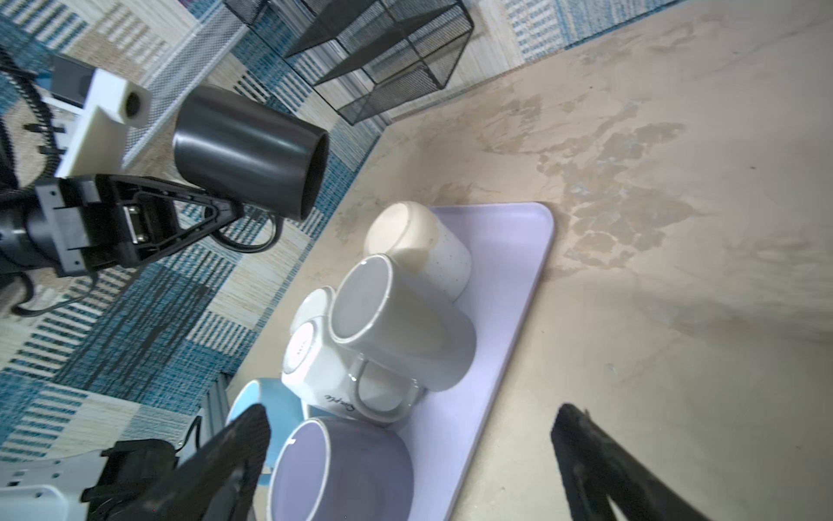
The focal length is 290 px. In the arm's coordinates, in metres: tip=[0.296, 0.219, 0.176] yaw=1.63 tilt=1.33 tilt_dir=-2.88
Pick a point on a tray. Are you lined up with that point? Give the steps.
Tray: at (507, 232)
Where the gripper would land if it went straight down: (571, 494)
Error right in the picture ≈ 0.018 m (measured in the arm's xy plane; from this camera angle, the point appears left of the landing spot)
Error up in the picture ≈ 0.212 m
Picture right, in the arm's axes = (cos(yaw), sin(yaw)) = (cos(1.63), sin(1.63)) = (-0.059, 0.998)
Picture up, in the arm's axes = (-sin(yaw), cos(yaw)) = (-0.998, -0.059)
Move = error right × picture right + error up × picture up = 0.018 × (-0.059, 0.998) + 0.212 × (-0.998, -0.059) = (-0.213, 0.005) m
Goal = tip + move = (0.296, 0.219) + (-0.213, 0.005) = (0.083, 0.224) m
Length of the move = √((-0.213)² + 0.005²) = 0.213 m
Lined up (within 0.02 m)? 0.213 ≥ 0.02, so no
